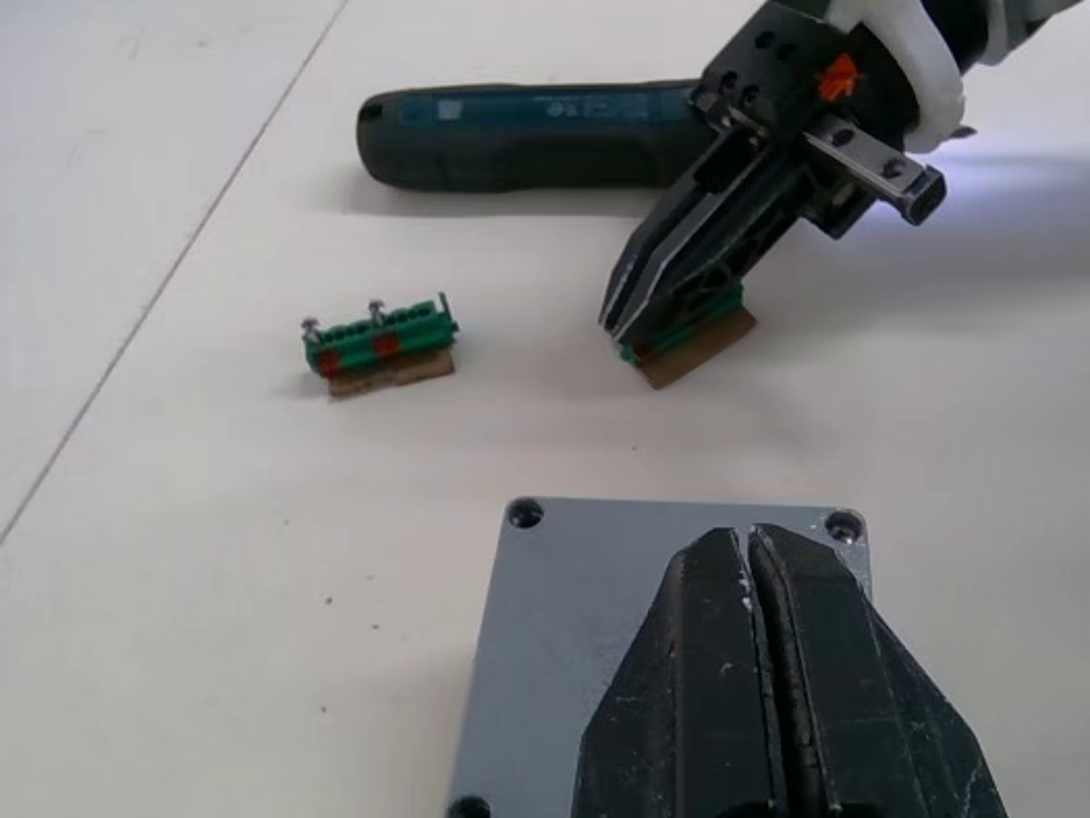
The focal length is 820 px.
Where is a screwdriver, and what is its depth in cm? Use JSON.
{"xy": [530, 138], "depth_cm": 31.5}
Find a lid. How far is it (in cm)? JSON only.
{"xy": [571, 638], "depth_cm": 15.4}
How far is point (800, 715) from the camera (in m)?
0.064
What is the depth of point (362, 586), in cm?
22.6
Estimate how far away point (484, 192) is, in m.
0.328
